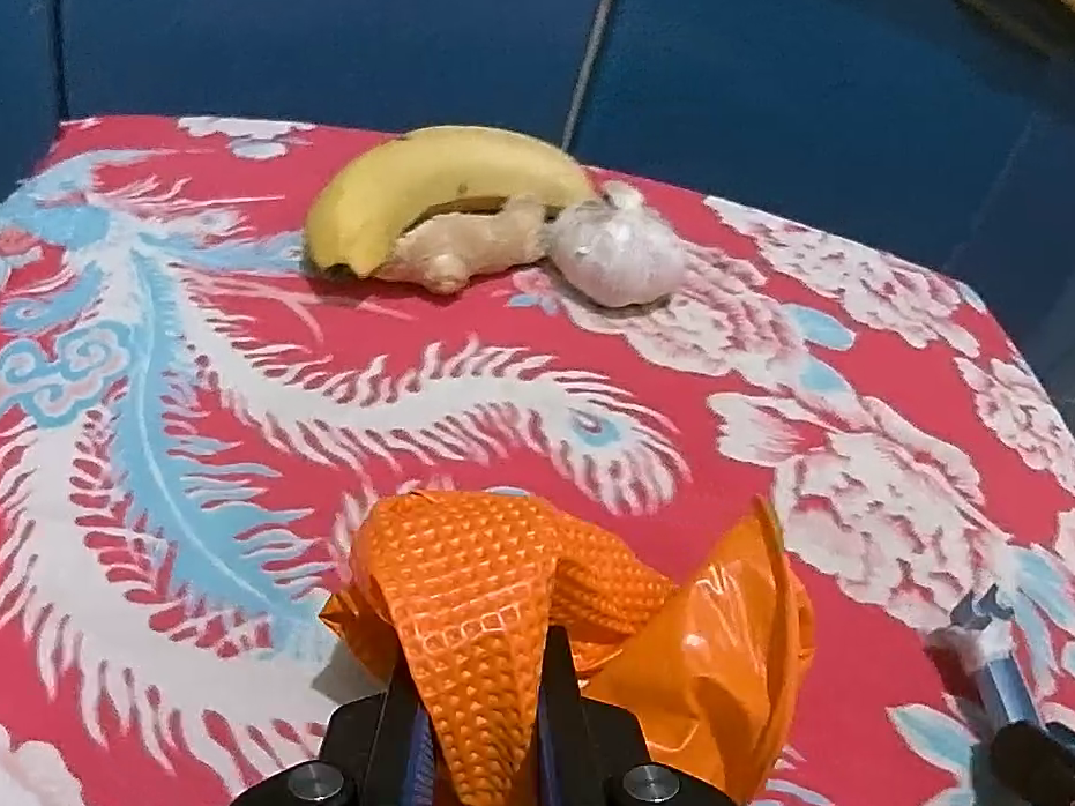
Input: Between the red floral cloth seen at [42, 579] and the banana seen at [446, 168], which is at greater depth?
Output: The banana is more distant.
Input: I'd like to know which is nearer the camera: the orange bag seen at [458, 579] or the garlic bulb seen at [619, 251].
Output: the orange bag
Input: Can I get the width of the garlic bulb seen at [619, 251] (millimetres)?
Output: Best guess: 50 mm.
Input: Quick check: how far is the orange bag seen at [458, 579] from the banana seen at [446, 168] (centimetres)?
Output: I'd say 21.7 cm.
